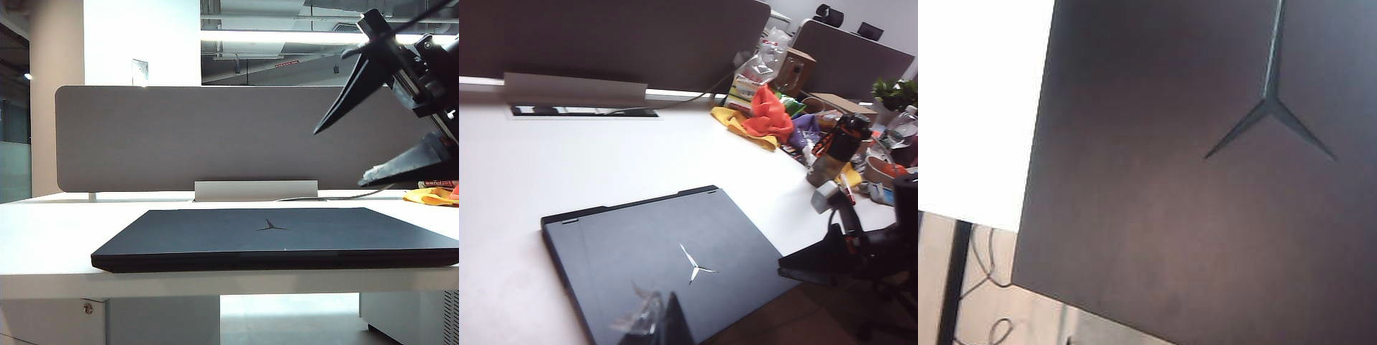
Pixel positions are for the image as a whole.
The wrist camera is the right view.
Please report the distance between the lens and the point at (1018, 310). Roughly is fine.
153 cm or so.
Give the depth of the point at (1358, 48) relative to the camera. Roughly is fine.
Around 18 cm.
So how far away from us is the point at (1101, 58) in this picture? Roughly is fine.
Estimated at 30 cm.
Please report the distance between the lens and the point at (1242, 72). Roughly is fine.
22 cm, roughly.
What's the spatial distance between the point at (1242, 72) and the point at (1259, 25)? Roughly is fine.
Best guess: 2 cm.
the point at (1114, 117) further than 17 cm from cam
yes
